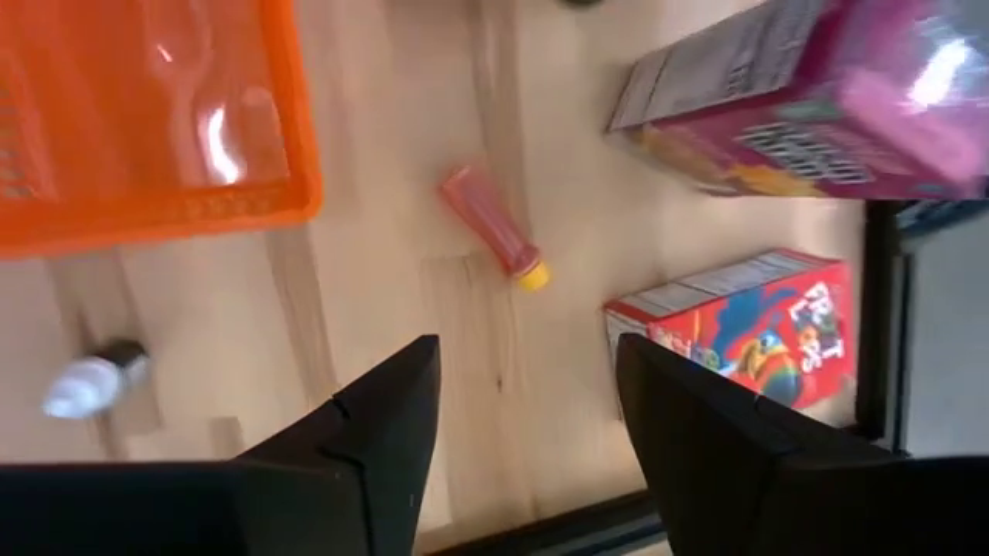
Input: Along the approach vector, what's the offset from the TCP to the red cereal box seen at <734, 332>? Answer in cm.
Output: 11.7
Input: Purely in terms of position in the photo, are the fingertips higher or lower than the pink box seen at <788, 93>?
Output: Lower
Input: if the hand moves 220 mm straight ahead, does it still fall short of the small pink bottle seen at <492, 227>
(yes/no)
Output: No
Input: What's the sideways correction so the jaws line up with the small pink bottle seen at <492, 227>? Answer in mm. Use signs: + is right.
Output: -10
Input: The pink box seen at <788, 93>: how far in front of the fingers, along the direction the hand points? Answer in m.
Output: 0.060
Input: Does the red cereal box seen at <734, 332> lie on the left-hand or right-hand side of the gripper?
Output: right
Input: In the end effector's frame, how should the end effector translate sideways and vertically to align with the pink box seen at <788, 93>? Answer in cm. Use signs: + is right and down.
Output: (7.7, -5.4)
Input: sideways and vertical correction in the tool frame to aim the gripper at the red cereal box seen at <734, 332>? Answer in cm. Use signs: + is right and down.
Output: (10.4, 5.3)
